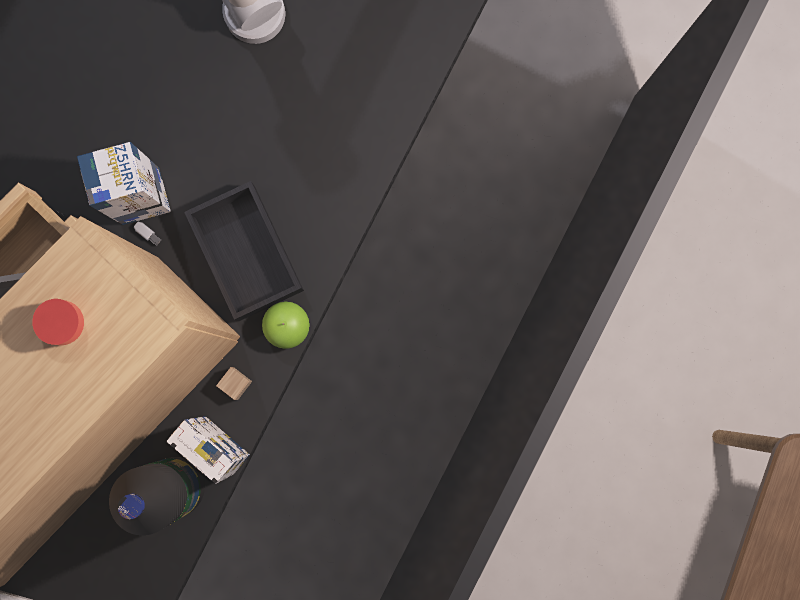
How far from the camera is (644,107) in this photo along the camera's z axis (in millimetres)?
2159

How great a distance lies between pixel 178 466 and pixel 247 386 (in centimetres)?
17.1

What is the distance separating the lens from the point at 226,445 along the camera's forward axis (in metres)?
1.761

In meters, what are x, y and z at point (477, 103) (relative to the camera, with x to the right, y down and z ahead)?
(0.158, -0.400, 2.554)

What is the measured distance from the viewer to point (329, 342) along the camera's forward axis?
2521 millimetres

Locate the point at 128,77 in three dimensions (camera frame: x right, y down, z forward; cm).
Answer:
(-41.0, -33.6, 189.8)

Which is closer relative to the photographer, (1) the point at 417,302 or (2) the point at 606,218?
(2) the point at 606,218

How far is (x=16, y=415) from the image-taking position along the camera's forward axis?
1.409 m

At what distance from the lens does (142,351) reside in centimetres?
141.4

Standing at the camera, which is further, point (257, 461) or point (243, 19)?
point (257, 461)

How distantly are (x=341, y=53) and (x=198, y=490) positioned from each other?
2.244 ft

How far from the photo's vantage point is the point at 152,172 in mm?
1809

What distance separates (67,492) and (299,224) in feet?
1.706

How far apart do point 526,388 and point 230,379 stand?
1.425 ft

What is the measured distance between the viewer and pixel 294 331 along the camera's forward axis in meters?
1.812

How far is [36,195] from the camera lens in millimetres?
1489

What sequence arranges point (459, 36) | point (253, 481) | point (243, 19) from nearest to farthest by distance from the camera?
point (243, 19)
point (459, 36)
point (253, 481)
